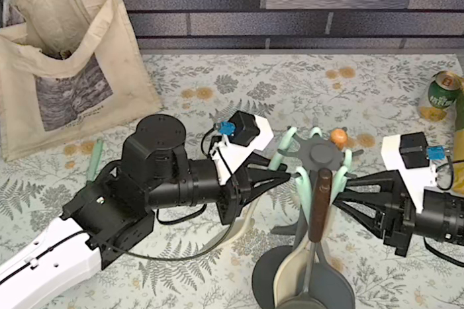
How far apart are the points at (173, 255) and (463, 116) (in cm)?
66.7
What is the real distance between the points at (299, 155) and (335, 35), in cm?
74.1
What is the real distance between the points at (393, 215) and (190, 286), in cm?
44.4
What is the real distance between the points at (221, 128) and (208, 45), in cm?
73.8
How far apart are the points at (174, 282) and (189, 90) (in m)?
0.46
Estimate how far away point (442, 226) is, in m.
0.56
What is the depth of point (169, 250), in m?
0.91
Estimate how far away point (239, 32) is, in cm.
123.6
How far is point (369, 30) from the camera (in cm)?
123.5
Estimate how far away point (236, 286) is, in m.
0.87
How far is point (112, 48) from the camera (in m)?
1.00
